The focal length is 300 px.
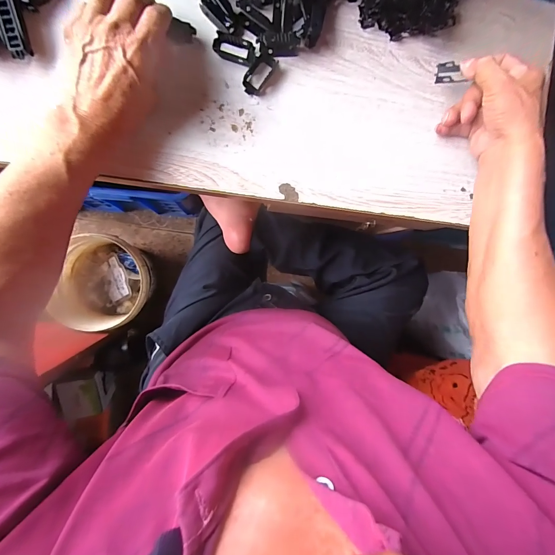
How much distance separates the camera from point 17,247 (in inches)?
10.12

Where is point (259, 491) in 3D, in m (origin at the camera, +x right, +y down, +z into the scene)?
(-0.011, 0.132, 0.187)

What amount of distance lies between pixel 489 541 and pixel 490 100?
15.33 inches

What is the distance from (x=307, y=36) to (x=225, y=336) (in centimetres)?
37.2

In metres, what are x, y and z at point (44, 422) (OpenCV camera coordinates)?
(-0.177, 0.111, 0.232)

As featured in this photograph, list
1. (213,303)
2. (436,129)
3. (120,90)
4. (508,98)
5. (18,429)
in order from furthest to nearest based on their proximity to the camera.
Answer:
1. (213,303)
2. (436,129)
3. (508,98)
4. (120,90)
5. (18,429)

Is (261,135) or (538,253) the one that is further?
(261,135)

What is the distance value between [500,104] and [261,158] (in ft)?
0.854

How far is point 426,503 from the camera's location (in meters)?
0.184

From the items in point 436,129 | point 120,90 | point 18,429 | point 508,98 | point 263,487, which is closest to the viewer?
point 263,487

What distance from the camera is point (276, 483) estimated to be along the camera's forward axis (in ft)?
0.626

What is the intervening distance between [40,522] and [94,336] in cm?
72.0

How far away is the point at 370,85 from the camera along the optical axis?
380 mm

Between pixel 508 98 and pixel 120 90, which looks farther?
pixel 508 98

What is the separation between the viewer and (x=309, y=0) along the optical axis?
345mm

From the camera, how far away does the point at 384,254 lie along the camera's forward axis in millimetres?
591

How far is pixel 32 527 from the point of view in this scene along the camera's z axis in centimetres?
17.3

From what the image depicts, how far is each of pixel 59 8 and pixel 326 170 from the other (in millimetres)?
336

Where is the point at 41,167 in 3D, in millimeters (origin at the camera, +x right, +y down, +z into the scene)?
(-208, -97, 269)

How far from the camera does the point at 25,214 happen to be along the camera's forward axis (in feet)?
0.862

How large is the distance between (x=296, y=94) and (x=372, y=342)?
438 millimetres

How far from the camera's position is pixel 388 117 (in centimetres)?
38.0
